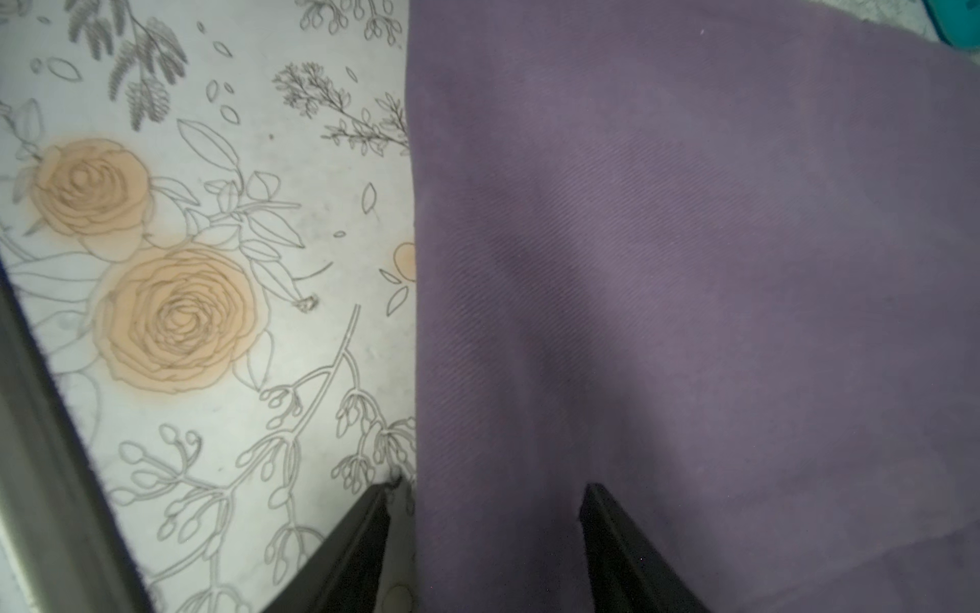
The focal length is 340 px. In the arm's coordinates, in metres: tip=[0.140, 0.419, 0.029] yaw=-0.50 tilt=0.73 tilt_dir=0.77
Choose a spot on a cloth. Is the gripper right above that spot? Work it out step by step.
Cloth: pixel (695, 177)
Spot straight below the gripper: (487, 502)
Error right in the image ≈ 0.073 m
Error up in the image ≈ 0.098 m
Image right, in the arm's axes = (cos(yaw), sin(yaw)) = (cos(-0.50), sin(-0.50)) = (0.878, -0.479)
Image up, in the arm's axes = (-sin(yaw), cos(yaw)) = (0.479, 0.878)
Move = error right * image right + error up * image up = 0.073 * (0.878, -0.479) + 0.098 * (0.479, 0.878) = (0.111, 0.051) m
Target = tip + move = (0.140, 0.419) + (0.111, 0.051) = (0.251, 0.470) m
Length of the move = sqrt(0.111^2 + 0.051^2) = 0.122 m
Lined up (within 0.02 m)? 0.122 >= 0.02, so no
